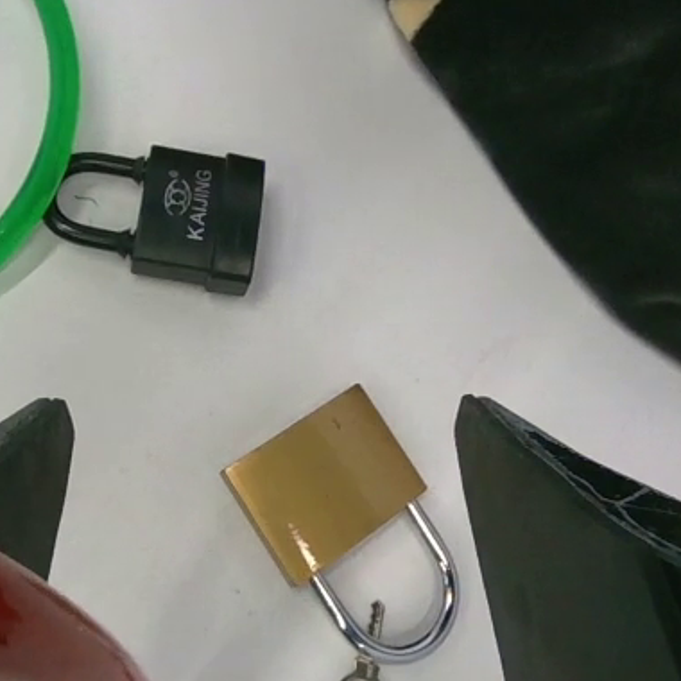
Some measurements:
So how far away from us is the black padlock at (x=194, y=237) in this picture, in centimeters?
30.0 centimeters
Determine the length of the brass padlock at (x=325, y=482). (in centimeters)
10.1 centimeters
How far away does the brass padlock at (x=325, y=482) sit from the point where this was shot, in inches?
11.6 inches
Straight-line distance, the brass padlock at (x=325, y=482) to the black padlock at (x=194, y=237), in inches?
4.2 inches
